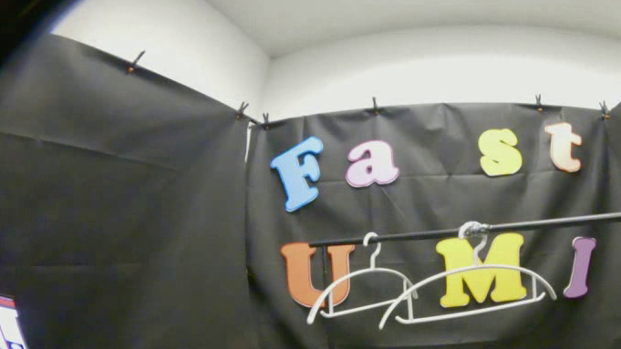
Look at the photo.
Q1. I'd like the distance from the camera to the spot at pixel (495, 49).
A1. Along the camera's viewing axis, the spot at pixel (495, 49) is 139.9 centimeters out.

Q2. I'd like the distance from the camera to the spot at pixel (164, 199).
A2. Along the camera's viewing axis, the spot at pixel (164, 199) is 107.5 centimeters out.

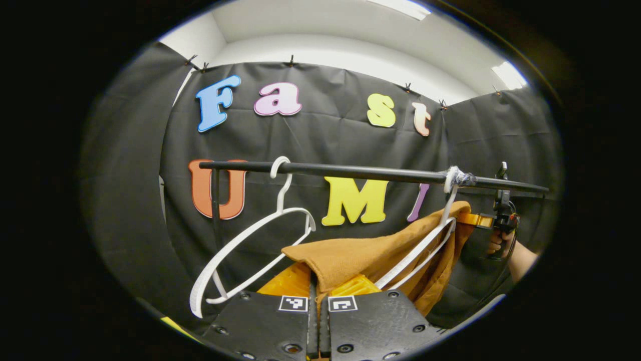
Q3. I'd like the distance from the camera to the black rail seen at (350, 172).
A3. Along the camera's viewing axis, the black rail seen at (350, 172) is 17.5 centimeters out.

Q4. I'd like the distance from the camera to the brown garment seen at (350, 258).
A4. Along the camera's viewing axis, the brown garment seen at (350, 258) is 10.6 centimeters out.

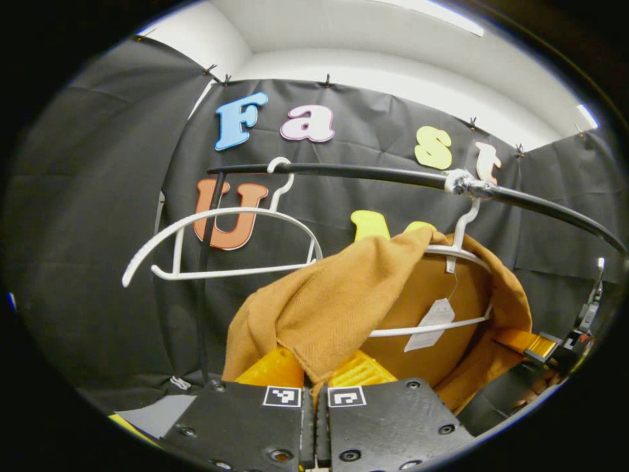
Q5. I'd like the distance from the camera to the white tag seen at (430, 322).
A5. Along the camera's viewing axis, the white tag seen at (430, 322) is 15.8 centimeters out.

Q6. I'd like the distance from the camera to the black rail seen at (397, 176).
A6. Along the camera's viewing axis, the black rail seen at (397, 176) is 19.0 centimeters out.

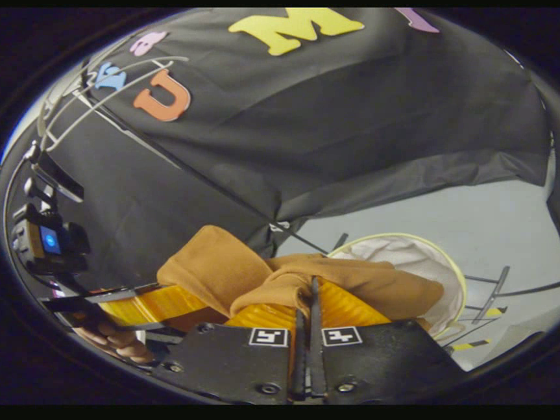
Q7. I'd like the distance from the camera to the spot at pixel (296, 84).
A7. Along the camera's viewing axis, the spot at pixel (296, 84) is 59.0 centimeters out.

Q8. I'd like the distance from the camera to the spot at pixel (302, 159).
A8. Along the camera's viewing axis, the spot at pixel (302, 159) is 94.4 centimeters out.

